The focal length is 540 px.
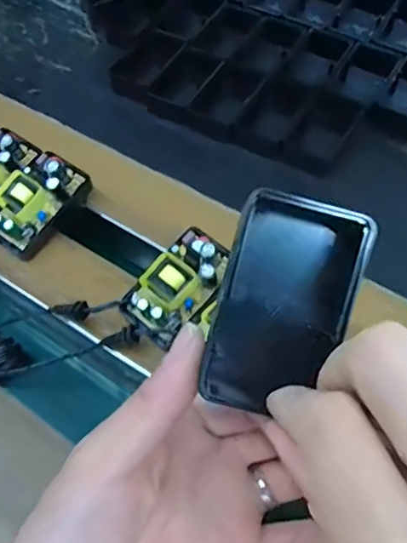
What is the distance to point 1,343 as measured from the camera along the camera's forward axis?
35.1cm

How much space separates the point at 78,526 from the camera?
0.175 meters

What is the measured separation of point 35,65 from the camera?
53.5 centimetres

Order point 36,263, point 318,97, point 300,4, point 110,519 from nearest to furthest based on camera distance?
point 110,519, point 36,263, point 318,97, point 300,4

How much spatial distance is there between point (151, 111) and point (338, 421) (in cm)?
39.6

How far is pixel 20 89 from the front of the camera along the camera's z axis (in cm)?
51.2

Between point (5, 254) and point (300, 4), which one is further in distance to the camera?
point (300, 4)

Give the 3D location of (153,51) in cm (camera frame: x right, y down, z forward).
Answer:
(-4.7, -20.6, 51.2)

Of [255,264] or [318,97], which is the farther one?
[318,97]

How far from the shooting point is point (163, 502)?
0.202m

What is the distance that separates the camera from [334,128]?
0.480 meters

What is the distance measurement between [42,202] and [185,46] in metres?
0.238

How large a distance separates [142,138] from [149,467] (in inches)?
13.61

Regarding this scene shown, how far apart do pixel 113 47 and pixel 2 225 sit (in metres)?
0.276

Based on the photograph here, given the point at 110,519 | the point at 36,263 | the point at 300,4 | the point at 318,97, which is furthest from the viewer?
the point at 300,4

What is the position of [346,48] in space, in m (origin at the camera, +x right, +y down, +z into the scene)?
(0.128, -0.200, 0.496)

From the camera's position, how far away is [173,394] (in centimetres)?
18.4

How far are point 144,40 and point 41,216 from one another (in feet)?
0.837

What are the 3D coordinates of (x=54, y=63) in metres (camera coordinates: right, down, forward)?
(-0.147, -0.204, 0.533)

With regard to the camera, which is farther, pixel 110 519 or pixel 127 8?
pixel 127 8

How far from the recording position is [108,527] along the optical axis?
0.583 ft

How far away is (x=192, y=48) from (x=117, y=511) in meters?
0.431

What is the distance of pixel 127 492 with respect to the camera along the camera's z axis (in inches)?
7.21
